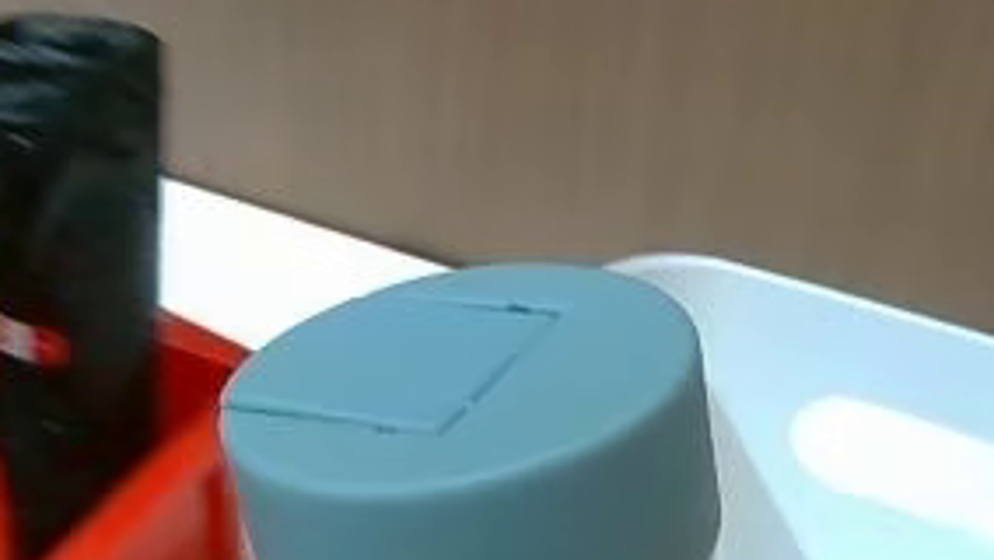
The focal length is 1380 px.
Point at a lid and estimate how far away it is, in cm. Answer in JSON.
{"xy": [467, 449], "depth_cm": 11.7}
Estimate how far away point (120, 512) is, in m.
0.334
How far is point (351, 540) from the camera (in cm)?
11.7
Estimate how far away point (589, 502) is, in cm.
11.6
